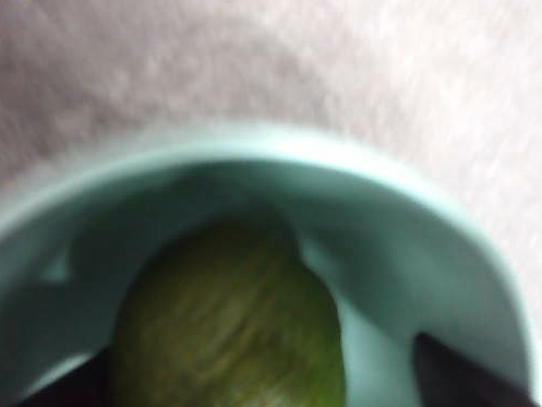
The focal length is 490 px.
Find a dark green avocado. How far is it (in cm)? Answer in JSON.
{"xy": [229, 371], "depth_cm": 8.4}
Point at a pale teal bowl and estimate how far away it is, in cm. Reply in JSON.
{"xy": [245, 154], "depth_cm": 12.3}
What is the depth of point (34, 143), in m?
0.12
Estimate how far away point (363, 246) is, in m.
0.13
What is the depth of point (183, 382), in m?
0.08
